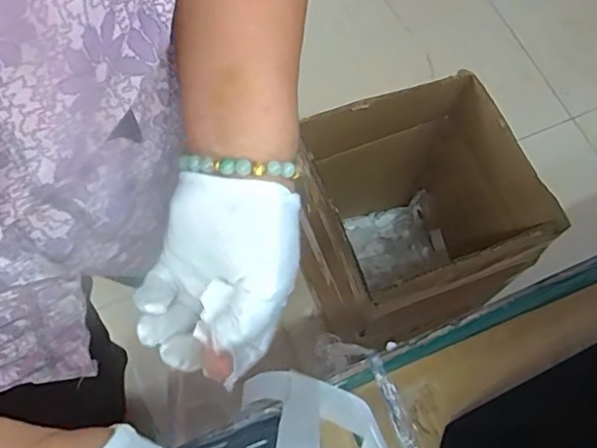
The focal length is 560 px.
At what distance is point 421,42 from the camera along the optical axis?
1.336 meters

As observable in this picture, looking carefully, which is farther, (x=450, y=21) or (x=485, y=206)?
(x=450, y=21)

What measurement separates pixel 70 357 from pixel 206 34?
274 mm

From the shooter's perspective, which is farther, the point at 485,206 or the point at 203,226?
the point at 485,206

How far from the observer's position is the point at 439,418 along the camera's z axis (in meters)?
0.344

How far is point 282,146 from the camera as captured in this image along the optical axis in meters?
0.308

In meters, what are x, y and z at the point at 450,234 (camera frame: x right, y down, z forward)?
(0.269, 0.017, 0.975)

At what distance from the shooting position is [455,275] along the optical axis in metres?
0.639

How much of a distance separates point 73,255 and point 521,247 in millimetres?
534

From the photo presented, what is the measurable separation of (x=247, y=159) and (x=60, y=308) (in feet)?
0.533

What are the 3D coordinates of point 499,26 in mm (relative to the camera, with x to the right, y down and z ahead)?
(496, -485, 1338)

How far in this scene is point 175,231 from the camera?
1.105 ft

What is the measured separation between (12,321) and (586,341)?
14.20 inches

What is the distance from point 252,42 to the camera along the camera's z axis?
29.7 centimetres

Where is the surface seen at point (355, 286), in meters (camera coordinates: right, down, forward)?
(0.069, 0.072, 0.663)

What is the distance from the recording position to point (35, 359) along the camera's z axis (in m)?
0.425

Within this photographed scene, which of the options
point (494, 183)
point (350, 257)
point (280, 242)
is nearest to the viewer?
point (280, 242)

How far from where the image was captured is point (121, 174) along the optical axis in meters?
0.322

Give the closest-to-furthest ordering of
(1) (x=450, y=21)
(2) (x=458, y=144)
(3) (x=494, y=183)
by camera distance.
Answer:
(3) (x=494, y=183) → (2) (x=458, y=144) → (1) (x=450, y=21)

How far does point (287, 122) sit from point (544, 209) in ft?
1.548

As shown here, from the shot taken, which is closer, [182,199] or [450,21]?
[182,199]

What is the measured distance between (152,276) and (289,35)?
167mm

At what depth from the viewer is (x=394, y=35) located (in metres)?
1.368
